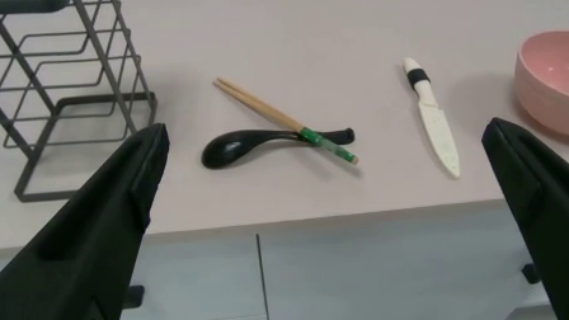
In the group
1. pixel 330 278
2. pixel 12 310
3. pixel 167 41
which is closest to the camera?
pixel 12 310

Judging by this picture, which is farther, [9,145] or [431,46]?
[431,46]

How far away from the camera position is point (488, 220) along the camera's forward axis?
442mm

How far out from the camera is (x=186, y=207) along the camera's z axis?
0.40 metres

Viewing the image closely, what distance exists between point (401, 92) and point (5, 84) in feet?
1.67

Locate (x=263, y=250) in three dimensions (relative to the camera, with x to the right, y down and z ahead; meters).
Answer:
(-0.021, 0.095, 0.438)

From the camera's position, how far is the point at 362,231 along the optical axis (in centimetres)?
43.0

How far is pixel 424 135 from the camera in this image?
46.2 cm

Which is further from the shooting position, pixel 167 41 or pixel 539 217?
pixel 167 41

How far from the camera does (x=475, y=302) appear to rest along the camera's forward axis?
0.62m

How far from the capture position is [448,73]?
547mm

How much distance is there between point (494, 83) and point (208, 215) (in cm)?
39.9

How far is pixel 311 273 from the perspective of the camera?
0.49 metres

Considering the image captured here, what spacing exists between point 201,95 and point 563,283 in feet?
1.57

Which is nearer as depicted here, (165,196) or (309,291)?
(165,196)

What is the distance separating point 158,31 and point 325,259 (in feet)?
1.42

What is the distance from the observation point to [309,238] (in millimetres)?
427

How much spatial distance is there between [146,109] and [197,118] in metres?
0.06

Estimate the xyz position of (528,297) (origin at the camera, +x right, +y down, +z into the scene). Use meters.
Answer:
(0.382, 0.215, 0.634)

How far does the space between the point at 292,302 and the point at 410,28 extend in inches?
17.39

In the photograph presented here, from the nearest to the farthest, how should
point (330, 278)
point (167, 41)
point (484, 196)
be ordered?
1. point (484, 196)
2. point (330, 278)
3. point (167, 41)

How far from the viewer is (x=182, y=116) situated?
497 millimetres

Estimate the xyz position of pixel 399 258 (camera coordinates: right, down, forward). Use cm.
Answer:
(13.5, 11.5, 48.4)
